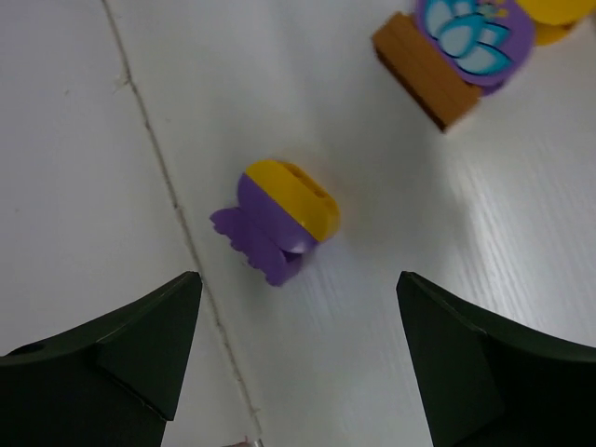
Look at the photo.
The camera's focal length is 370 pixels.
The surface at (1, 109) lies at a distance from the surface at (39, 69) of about 0.05 m.
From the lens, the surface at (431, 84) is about 0.18 m away.
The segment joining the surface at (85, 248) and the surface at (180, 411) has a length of 0.15 m.
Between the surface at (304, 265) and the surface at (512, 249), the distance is 0.13 m.
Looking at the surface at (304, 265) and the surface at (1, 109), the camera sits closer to the surface at (304, 265).
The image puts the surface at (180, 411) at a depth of 0.29 m.
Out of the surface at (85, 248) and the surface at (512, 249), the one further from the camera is the surface at (85, 248).
